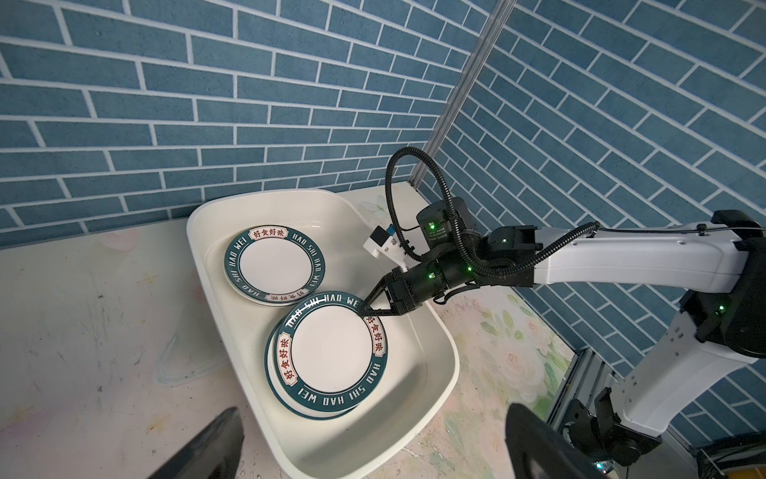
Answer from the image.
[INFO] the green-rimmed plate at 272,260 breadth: 178mm
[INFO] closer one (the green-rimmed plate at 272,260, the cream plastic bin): the cream plastic bin
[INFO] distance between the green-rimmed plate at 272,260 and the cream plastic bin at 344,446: 323mm
